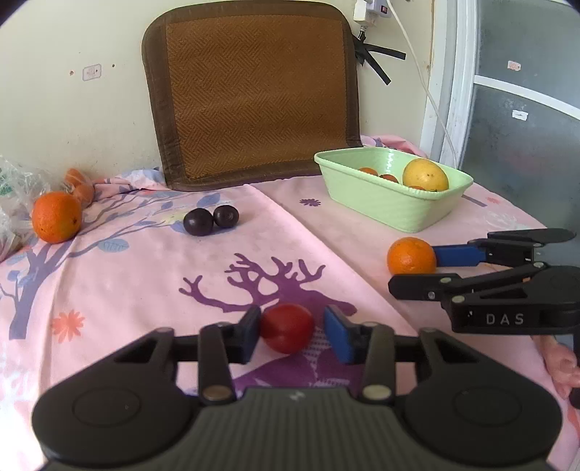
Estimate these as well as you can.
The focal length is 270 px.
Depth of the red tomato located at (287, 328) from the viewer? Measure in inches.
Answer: 5.3in
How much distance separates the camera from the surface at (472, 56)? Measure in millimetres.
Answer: 415mm
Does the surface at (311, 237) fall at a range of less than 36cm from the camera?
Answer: Yep
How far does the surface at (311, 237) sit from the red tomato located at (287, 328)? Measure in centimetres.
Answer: 11.5cm
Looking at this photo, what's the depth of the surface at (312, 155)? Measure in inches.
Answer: 19.2in
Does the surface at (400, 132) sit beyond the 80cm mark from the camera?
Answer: Nope
